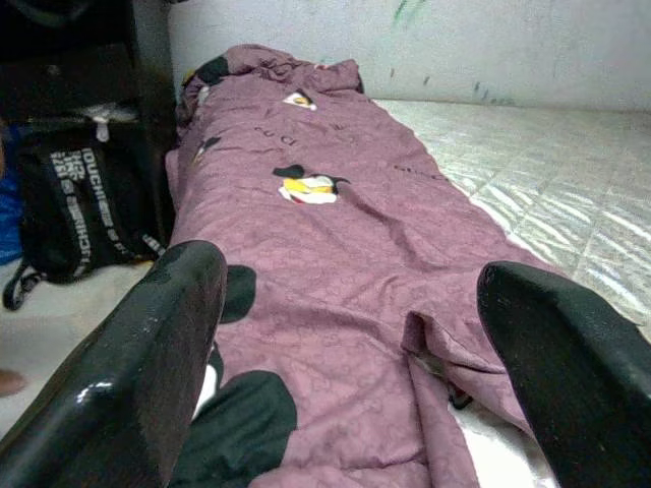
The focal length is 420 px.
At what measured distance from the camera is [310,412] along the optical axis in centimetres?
27.7

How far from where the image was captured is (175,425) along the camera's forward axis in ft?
0.237

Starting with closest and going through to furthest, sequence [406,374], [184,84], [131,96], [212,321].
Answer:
[212,321] < [406,374] < [131,96] < [184,84]

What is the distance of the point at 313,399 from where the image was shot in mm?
287

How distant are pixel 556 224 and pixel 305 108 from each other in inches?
22.62

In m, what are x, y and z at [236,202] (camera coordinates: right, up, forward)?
(-0.127, 0.059, 0.567)

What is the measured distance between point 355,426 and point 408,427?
36 mm

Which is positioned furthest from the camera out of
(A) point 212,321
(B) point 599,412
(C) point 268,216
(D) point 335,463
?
(C) point 268,216

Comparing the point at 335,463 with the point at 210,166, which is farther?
the point at 210,166

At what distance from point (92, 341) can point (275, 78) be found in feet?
3.809

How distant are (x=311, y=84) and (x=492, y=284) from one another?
1.130 metres

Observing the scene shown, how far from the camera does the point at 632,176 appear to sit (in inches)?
34.05

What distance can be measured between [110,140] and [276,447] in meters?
0.898

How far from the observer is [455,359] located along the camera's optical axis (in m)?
0.263

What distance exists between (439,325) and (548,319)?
8.27 inches

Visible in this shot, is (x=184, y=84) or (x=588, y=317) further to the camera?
(x=184, y=84)

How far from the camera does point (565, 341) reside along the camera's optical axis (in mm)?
69

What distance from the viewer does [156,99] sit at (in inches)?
38.61

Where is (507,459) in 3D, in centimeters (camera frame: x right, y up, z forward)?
(9.7, -11.7, 22.4)

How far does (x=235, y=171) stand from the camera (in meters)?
0.662

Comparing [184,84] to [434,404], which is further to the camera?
[184,84]

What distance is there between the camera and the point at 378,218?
54.2 centimetres

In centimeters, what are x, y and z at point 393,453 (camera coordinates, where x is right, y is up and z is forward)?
(4.0, -13.0, 25.5)
